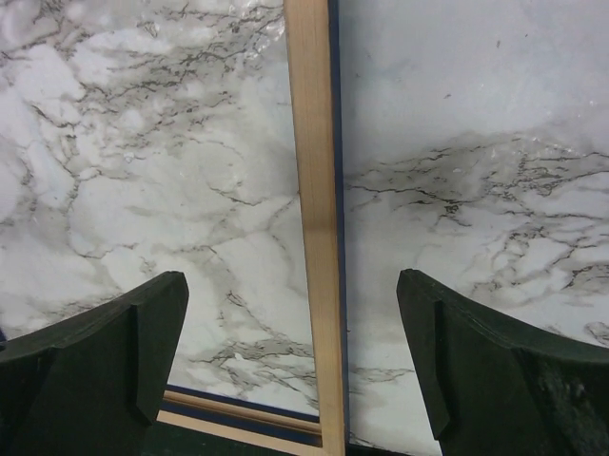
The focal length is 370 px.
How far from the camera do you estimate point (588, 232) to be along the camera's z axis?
157mm

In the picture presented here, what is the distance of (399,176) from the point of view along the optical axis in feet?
0.552

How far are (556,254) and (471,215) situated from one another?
0.135 ft

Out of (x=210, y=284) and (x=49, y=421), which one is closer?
(x=49, y=421)

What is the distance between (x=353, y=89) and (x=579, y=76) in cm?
8.2

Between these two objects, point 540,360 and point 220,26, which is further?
point 220,26

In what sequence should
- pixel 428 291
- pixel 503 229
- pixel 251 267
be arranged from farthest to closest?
pixel 251 267 → pixel 503 229 → pixel 428 291

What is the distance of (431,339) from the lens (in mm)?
112

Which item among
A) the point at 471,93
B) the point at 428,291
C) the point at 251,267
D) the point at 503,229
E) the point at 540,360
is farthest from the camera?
the point at 251,267

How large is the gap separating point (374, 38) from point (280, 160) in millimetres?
67

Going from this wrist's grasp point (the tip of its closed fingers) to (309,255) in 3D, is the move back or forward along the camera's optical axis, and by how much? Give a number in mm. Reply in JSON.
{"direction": "forward", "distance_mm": 24}

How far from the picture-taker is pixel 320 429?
0.262 m

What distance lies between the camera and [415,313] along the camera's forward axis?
13.0cm

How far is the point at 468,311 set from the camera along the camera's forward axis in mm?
96

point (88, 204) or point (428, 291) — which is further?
point (88, 204)

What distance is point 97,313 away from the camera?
9.9cm

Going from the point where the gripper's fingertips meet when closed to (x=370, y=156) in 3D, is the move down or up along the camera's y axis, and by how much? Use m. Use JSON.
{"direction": "up", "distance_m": 0.053}

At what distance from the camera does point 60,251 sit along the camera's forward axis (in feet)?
0.846

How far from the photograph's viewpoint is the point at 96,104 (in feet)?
0.638

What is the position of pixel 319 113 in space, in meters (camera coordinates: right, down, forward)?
(0.005, -0.044, 0.141)

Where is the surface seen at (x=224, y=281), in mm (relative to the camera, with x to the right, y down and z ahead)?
(-51, 32, 228)

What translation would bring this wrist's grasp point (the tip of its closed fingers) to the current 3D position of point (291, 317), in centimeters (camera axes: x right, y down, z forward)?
(-0.3, 3.4, 7.8)

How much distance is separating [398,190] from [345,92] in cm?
4.9

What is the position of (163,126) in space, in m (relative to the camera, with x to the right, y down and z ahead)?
(-0.073, -0.053, 0.190)

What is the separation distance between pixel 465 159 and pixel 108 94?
0.578 feet

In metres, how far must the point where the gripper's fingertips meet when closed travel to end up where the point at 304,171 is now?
0.044

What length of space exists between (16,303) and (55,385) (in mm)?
303
